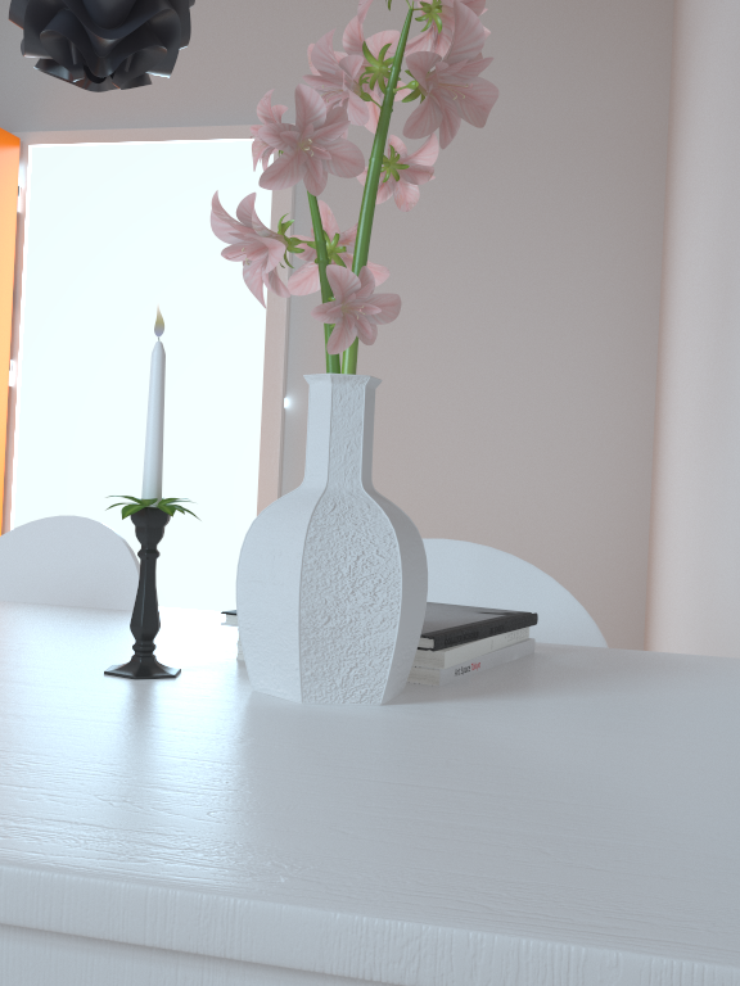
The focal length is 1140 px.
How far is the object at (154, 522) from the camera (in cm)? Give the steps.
Endpoints: (162, 324), (143, 680)
Actual span ≈ 28.5 cm
Span in the image = sqrt((162 - 143)^2 + (680 - 324)^2) = 357 px
Distance = focal length * actual span / span in the image = 1140 * 28.5 / 357 = 91.0 cm
